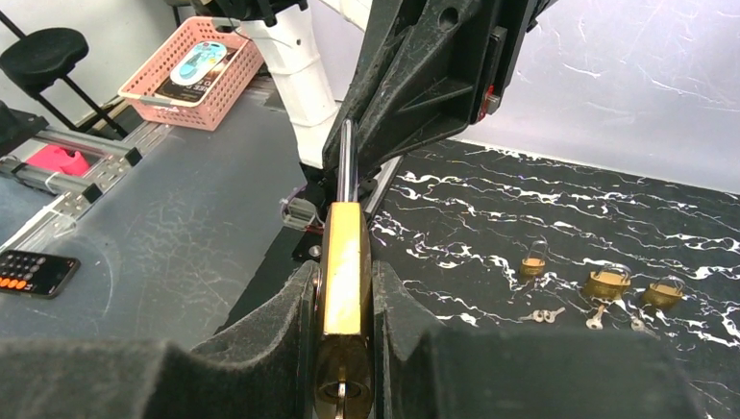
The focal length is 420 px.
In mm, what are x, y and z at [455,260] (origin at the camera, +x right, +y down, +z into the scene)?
(126, 76, 615)

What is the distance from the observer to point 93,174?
818 mm

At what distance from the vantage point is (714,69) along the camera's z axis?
1.930ft

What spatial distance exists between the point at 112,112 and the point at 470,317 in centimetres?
230.5

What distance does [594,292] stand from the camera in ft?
1.799

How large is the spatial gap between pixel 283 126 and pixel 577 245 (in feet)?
1.958

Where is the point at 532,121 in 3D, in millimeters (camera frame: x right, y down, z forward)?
(297, -160, 759)

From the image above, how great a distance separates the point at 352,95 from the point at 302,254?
47.7 cm

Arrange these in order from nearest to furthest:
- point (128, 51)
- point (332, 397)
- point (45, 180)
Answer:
point (332, 397) → point (45, 180) → point (128, 51)

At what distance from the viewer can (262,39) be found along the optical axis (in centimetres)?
45.9

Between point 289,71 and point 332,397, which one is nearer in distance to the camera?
point 332,397

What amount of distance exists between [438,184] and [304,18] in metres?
0.362

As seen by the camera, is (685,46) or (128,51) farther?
(128,51)

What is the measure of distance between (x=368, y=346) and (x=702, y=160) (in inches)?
31.97

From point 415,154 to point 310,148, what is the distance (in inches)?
11.06

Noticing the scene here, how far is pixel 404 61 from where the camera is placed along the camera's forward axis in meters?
0.183

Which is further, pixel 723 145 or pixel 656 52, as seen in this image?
pixel 723 145

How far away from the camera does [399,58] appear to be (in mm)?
184

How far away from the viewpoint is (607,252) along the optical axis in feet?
1.972

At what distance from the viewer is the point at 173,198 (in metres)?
0.760

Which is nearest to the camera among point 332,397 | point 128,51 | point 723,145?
point 332,397

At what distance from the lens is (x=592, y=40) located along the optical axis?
0.625 metres

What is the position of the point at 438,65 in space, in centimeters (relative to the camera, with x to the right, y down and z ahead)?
(3.2, -6.7, 19.7)
